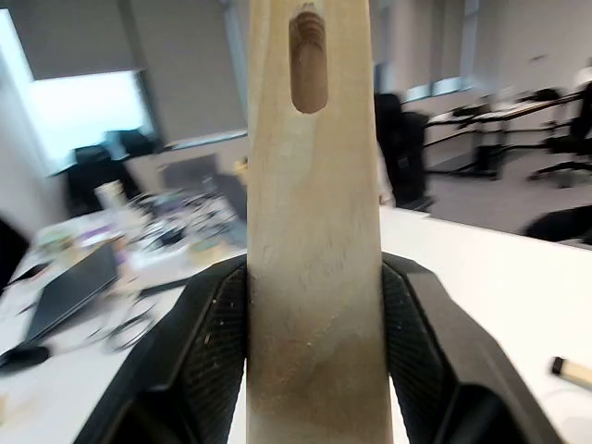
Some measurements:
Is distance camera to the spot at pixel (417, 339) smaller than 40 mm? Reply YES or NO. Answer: NO.
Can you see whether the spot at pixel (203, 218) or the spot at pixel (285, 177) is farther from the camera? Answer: The spot at pixel (203, 218) sits farther back.
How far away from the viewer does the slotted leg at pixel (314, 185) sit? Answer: 79 mm or so.
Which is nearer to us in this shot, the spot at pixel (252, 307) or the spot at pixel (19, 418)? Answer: Pretty sure it's the spot at pixel (252, 307).
